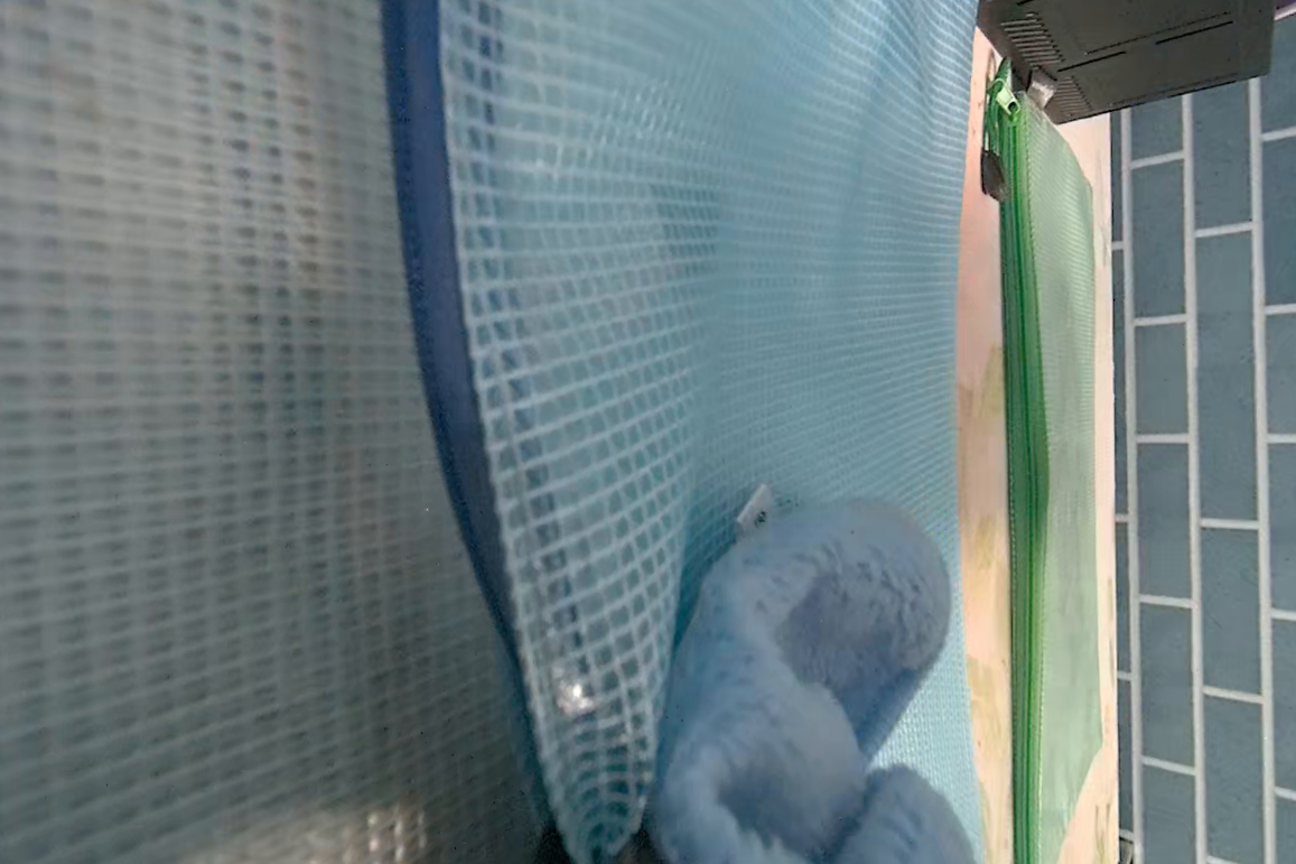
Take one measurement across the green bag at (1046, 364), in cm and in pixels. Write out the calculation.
Actual size ~ 35.1 cm
Endpoints: (1035, 109), (1068, 828)
Size in pixels = sqrt((1068 - 1035)**2 + (828 - 109)**2) = 720 px
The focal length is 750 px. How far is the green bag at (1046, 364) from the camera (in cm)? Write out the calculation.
Distance from the camera = focal length * actual size / size in pixels = 750 * 35.1 / 720 = 36.6 cm
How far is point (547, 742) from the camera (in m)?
0.088
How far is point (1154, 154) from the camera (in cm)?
62.9
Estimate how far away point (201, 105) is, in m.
0.066
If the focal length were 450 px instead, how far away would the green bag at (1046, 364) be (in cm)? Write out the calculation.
Distance from the camera = focal length * actual size / size in pixels = 450 * 35.1 / 720 = 21.9 cm
